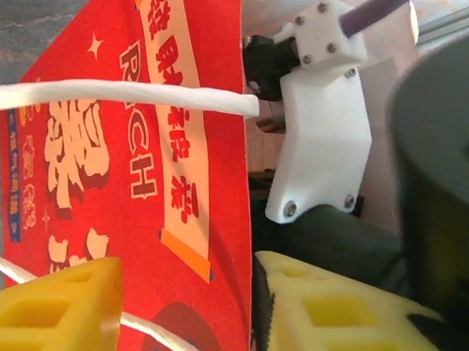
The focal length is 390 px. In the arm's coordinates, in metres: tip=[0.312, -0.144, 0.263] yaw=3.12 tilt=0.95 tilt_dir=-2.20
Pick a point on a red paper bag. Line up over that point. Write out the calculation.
Red paper bag: pixel (140, 183)
Spot straight below the gripper: (187, 272)
Error right in the image ≈ 0.007 m, after correcting for the viewing angle (in raw pixels, the point is left of the landing spot)
Error up in the image ≈ 0.026 m
Image right, in the arm's axes = (cos(yaw), sin(yaw)) = (cos(3.12), sin(3.12)) = (-1.000, 0.022)
Image up, in the arm's axes = (-sin(yaw), cos(yaw)) = (-0.022, -1.000)
Move = error right × image right + error up × image up = 0.007 × (-1.000, 0.022) + 0.026 × (-0.022, -1.000) = (-0.008, -0.026) m
New position = tip + move = (0.312, -0.144) + (-0.008, -0.026) = (0.304, -0.170) m
Length of the move = √((-0.008)² + (-0.026)²) = 0.027 m
Lined up already (within 0.02 m)? 0.027 ≥ 0.02, so no
